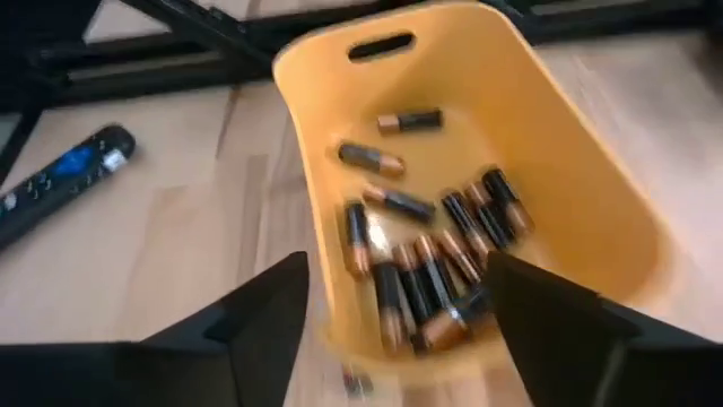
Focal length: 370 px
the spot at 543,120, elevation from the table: 0.05 meters
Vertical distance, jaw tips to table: 0.11 meters
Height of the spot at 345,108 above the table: 0.02 meters
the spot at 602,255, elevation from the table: 0.04 meters
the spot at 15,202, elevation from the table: 0.02 meters
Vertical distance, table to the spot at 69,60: 0.02 meters
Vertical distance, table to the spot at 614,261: 0.04 meters
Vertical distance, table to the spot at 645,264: 0.06 meters
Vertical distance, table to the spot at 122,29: 0.02 meters
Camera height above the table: 0.21 meters
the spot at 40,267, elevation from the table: 0.00 meters
